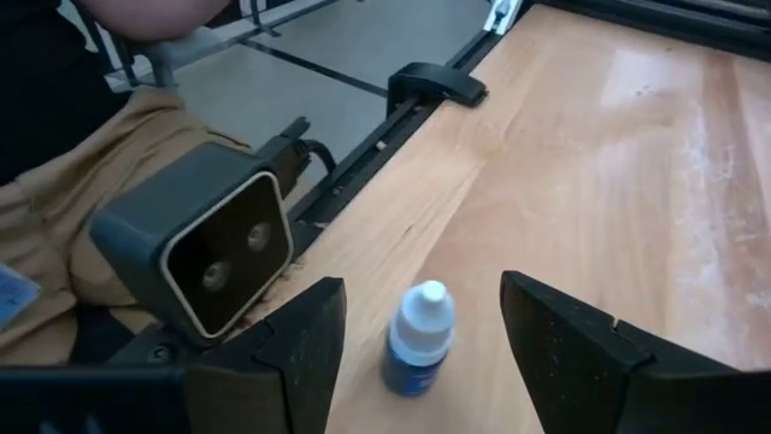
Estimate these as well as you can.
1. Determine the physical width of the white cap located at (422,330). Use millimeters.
17
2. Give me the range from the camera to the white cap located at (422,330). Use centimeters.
9.7
